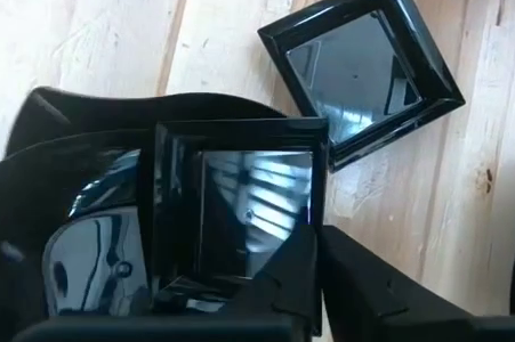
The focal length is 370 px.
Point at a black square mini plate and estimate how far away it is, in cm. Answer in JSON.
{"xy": [352, 47], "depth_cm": 15.3}
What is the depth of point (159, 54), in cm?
15.2
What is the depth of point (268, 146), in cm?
11.3
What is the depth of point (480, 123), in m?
0.16
